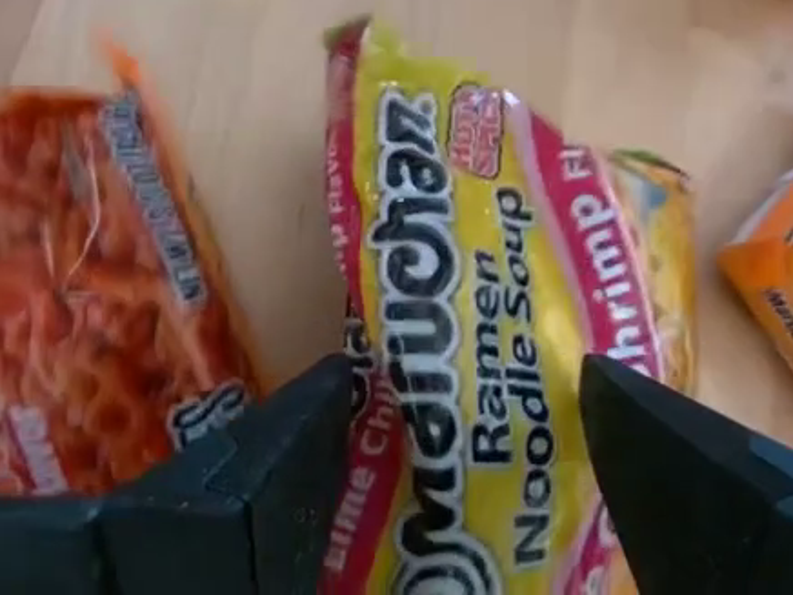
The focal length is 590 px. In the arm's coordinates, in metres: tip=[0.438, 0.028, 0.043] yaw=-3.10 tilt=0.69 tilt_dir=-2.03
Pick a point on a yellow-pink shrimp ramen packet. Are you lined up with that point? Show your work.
Yellow-pink shrimp ramen packet: pixel (486, 286)
Going straight down, the gripper lands at: (463, 376)
Error right in the image ≈ -0.001 m
Error up in the image ≈ 0.014 m
Image right, in the arm's axes = (cos(yaw), sin(yaw)) = (cos(-3.10), sin(-3.10)) = (-0.999, -0.042)
Image up, in the arm's axes = (-sin(yaw), cos(yaw)) = (0.042, -0.999)
Move = error right × image right + error up × image up = -0.001 × (-0.999, -0.042) + 0.014 × (0.042, -0.999) = (0.002, -0.014) m
Target = tip + move = (0.438, 0.028) + (0.002, -0.014) = (0.440, 0.014) m
Length of the move = √(0.002² + (-0.014)²) = 0.014 m
Lined up (within 0.02 m)? 0.014 < 0.02, so yes
